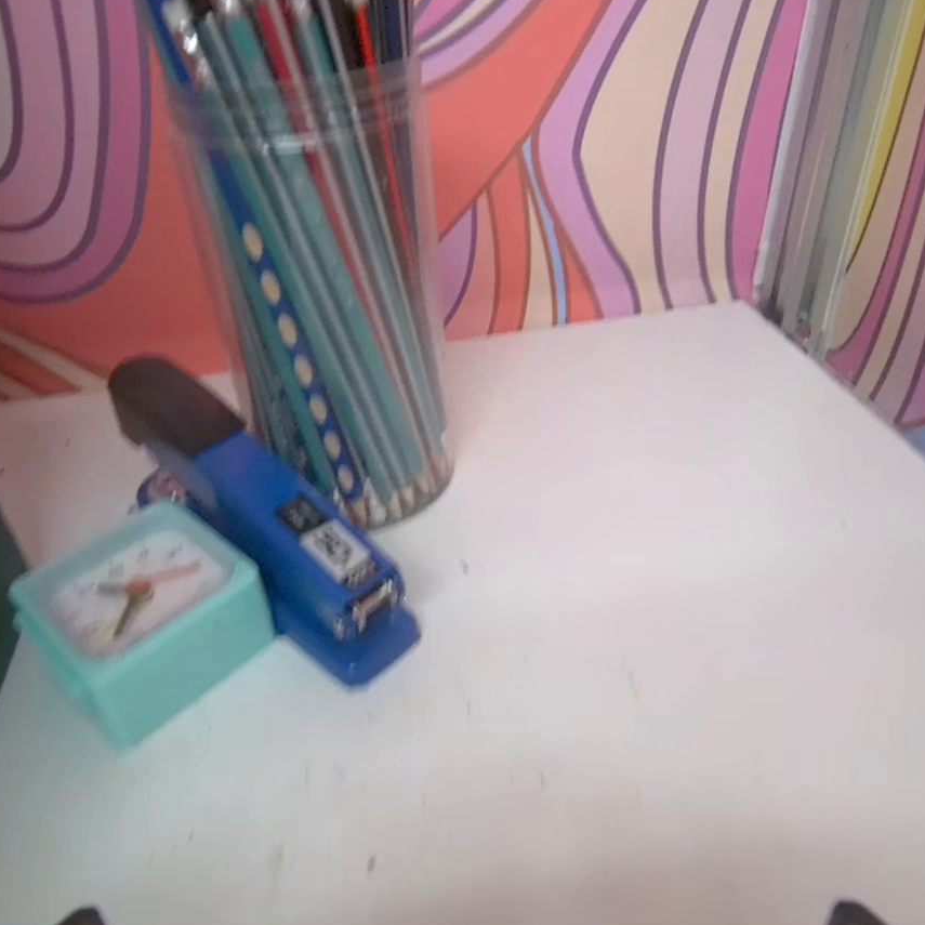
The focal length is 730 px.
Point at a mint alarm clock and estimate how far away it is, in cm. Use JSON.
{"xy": [142, 617], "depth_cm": 22.4}
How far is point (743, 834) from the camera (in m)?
0.192
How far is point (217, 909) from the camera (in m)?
0.183
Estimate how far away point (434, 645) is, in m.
0.245
